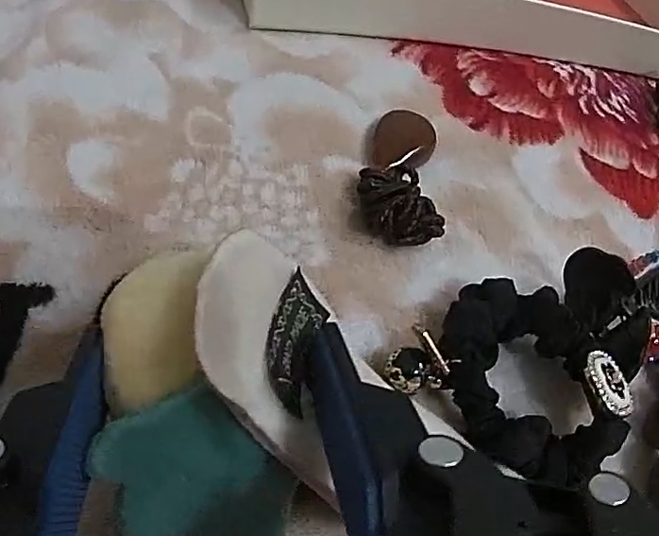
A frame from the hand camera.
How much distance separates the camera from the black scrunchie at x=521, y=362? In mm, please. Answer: about 177 mm
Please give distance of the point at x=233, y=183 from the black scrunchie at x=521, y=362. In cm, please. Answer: about 11.1 cm
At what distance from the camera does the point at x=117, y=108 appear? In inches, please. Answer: about 7.8 in
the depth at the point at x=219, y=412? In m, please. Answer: about 0.105 m
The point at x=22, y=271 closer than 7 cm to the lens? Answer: no
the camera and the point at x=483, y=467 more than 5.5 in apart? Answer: no
